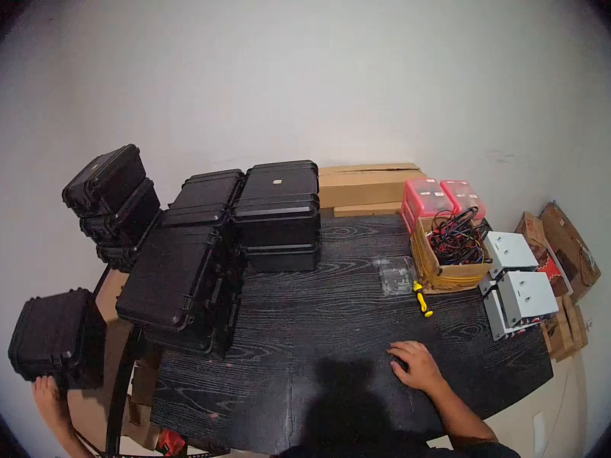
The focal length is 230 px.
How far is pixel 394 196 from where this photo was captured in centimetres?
105.4

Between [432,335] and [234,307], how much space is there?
55.5 cm

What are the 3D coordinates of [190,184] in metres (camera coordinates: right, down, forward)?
(-0.382, -0.146, 0.701)

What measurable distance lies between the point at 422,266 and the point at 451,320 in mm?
186

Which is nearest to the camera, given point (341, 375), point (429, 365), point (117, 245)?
point (429, 365)

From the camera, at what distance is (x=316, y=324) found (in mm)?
587

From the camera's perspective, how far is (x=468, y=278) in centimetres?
55.0

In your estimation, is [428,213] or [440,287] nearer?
[440,287]

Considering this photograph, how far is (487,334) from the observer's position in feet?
1.53

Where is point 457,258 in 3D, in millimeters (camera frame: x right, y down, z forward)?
(433, 85, 562)

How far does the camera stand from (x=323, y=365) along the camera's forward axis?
0.51 metres

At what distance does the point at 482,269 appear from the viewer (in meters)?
0.53

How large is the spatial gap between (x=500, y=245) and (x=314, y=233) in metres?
0.56

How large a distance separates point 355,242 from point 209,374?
2.000ft

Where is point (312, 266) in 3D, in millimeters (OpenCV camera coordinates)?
(22, 112, 697)

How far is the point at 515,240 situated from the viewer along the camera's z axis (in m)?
0.50

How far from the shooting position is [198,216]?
585 mm

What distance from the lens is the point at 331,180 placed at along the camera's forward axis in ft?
3.48

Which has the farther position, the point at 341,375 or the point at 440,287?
the point at 440,287

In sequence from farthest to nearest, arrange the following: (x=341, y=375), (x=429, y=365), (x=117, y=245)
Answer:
(x=117, y=245) → (x=341, y=375) → (x=429, y=365)

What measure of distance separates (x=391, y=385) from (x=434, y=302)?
0.28 metres

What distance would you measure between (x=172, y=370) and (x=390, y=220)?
2.934 feet

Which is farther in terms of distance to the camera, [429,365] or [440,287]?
[440,287]
